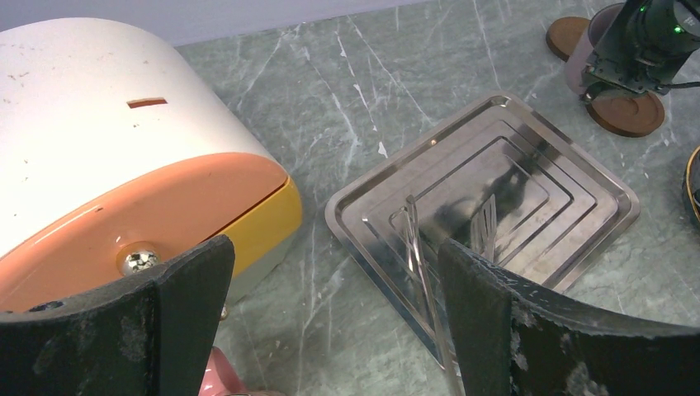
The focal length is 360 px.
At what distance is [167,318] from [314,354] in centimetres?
31.4

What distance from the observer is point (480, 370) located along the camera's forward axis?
10.1 centimetres

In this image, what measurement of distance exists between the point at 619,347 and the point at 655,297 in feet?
1.62

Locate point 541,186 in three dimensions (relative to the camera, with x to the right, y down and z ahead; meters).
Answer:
(0.258, -0.018, 0.475)

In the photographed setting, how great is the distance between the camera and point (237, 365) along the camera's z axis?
373mm

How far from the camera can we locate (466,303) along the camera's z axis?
0.368 ft

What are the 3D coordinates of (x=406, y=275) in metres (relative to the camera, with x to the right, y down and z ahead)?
(0.067, 0.089, 0.418)

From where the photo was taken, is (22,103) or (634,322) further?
(22,103)

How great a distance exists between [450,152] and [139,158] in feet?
1.31

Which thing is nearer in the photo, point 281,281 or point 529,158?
point 281,281

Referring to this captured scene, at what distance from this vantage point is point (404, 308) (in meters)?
0.40

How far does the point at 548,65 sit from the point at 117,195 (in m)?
0.64

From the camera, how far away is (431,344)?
38.3 cm

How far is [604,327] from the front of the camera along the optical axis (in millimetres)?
57

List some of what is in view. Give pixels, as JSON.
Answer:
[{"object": "mug", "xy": [588, 49]}]

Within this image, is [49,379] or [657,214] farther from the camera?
[657,214]

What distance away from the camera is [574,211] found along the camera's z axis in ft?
1.51

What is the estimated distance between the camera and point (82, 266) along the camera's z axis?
0.632ft
